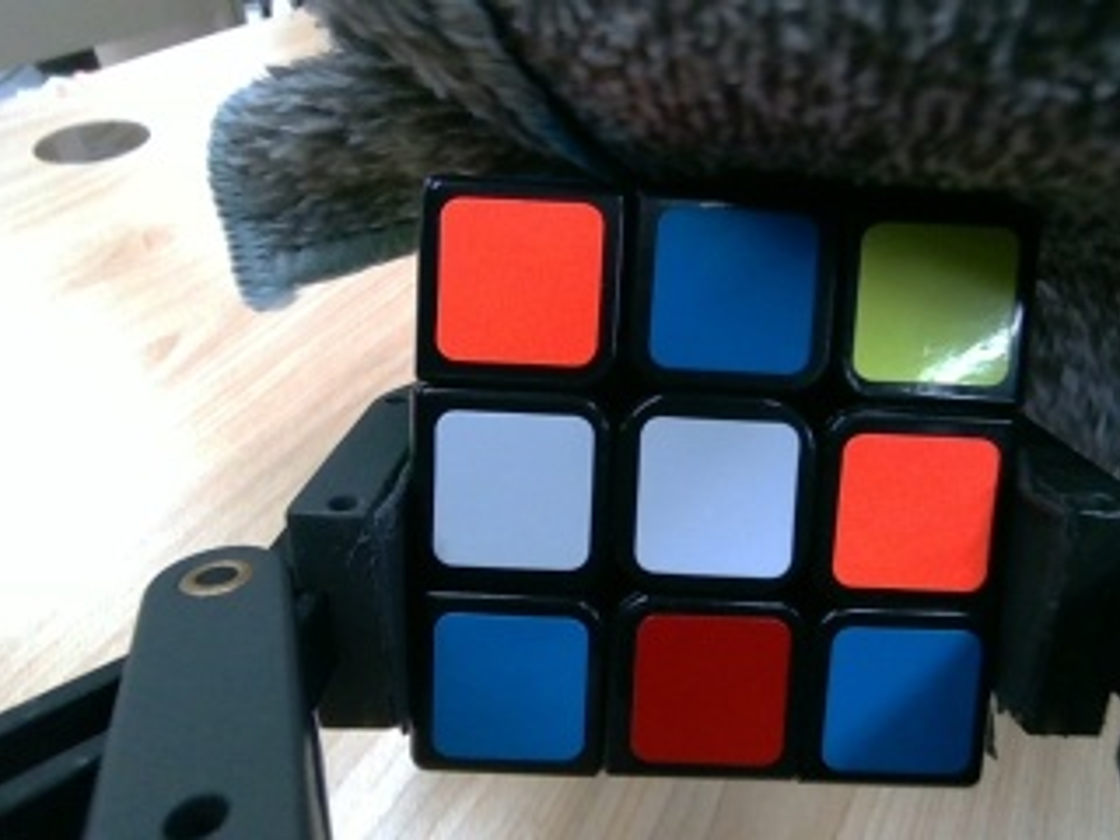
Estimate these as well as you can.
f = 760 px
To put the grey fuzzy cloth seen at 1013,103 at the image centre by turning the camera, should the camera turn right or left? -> right
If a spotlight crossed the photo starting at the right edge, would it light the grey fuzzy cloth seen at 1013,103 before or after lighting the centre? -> before
